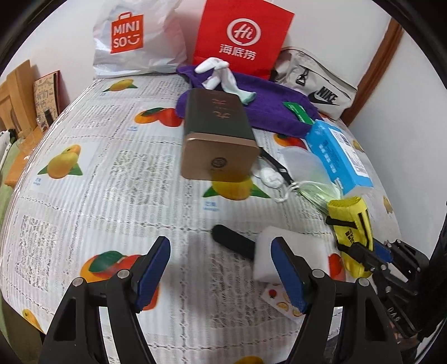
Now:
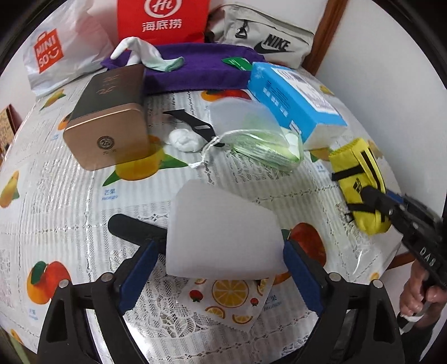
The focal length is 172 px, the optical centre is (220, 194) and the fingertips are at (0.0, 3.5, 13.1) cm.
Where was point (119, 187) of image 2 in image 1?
[220, 202]
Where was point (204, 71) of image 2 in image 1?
[281, 117]
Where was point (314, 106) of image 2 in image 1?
[355, 170]
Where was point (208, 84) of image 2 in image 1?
[279, 129]
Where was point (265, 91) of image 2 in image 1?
[321, 148]
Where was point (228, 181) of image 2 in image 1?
[296, 216]
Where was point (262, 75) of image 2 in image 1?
[322, 133]
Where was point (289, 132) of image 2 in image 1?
[336, 187]
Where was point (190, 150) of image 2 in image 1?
[273, 186]
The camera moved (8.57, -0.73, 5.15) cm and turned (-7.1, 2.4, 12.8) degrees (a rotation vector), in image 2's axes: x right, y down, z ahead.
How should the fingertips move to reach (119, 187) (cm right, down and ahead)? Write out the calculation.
Same point in image 1: (220, 202)
Lens distortion: too large to triangulate
Depth ≈ 14.3 cm
Right of the camera ≈ -9.5 cm
Down from the camera ≈ -0.6 cm
Offset = (right, down, depth) - fingertips = (-9.5, -0.6, 14.3) - (0.0, 3.5, 13.1) = (-9.5, -4.1, 1.2) cm
Between the fingers? no
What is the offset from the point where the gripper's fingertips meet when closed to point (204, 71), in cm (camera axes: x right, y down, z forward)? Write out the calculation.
Same point in image 1: (281, 117)
Lens distortion: too large to triangulate
Depth ≈ 20.8 cm
Right of the camera ≈ -2.4 cm
Down from the camera ≈ -18.4 cm
Offset = (right, down, depth) - fingertips = (-2.4, -18.4, 20.8) - (0.0, 3.5, 13.1) = (-2.4, -21.9, 7.7) cm
Between the fingers? no
